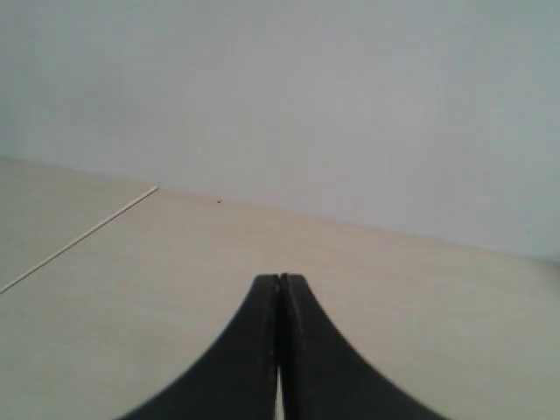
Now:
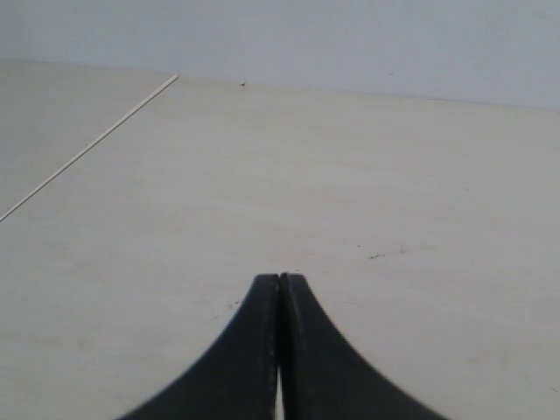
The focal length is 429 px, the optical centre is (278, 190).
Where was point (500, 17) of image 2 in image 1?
[451, 171]
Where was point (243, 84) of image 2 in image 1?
[220, 201]
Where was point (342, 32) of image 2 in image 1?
[314, 167]
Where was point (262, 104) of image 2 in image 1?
[235, 223]
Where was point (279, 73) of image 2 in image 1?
[254, 195]
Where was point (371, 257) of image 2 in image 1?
hidden
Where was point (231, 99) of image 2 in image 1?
[206, 215]
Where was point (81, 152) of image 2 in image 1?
[50, 258]
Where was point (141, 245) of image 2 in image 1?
[96, 365]
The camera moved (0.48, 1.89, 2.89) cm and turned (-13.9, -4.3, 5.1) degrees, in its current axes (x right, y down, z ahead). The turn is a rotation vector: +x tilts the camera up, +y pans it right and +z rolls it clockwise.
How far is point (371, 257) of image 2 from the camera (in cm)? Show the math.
Match in image 1: hidden, so can't triangulate
Depth ≈ 37.0 cm
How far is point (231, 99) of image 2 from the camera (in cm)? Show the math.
Match in image 1: (206, 215)
Lens distortion: small
With the camera's turn undone = (206, 215) rotated by (13.9, 4.3, -5.1) degrees = (236, 115)
Parallax in y = 115 − 99 = 16 px
Pixels from centre = 115 − 190 = -75 px
Depth = (focal length × move down − pixels from centre × move ahead) ÷ parallax = (429 × 1.89 − (-75) × 2.89) ÷ 16 = (810.81 − (-216.75)) ÷ 16 = 1027.56 ÷ 16 = 64.2 cm
